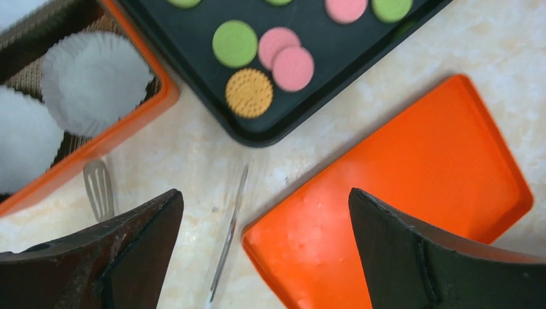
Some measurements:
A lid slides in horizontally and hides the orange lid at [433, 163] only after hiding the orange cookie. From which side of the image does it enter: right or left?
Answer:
left
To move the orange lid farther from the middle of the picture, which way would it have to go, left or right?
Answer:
right
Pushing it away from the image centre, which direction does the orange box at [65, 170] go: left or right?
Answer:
left
